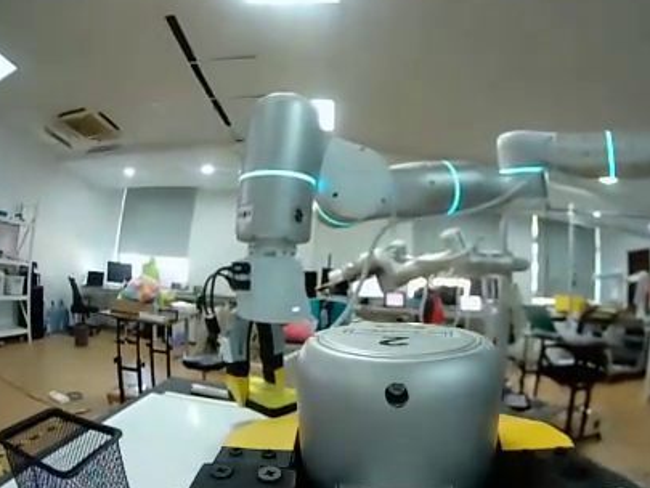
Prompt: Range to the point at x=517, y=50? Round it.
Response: 71 inches.

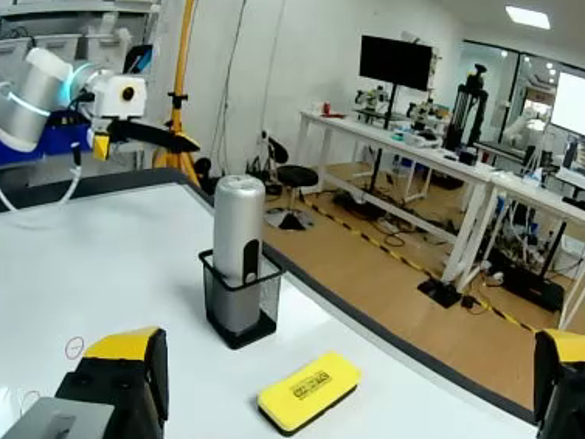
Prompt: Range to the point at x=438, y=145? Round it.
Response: 76 inches.

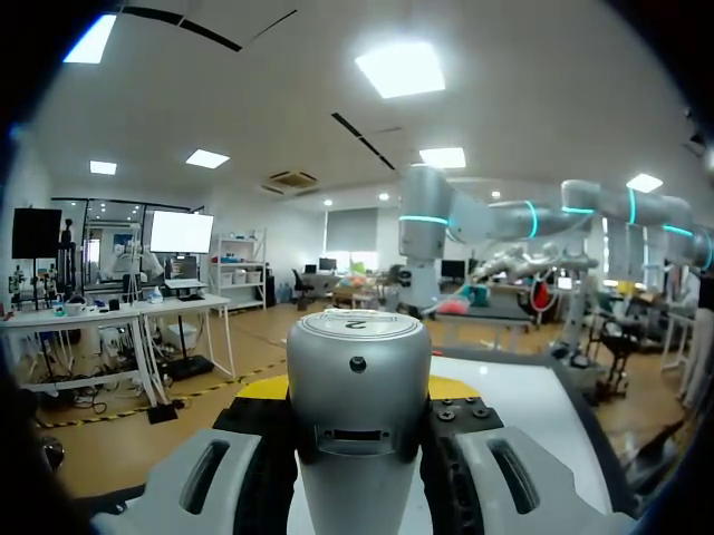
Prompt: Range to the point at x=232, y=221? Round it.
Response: 173 inches.

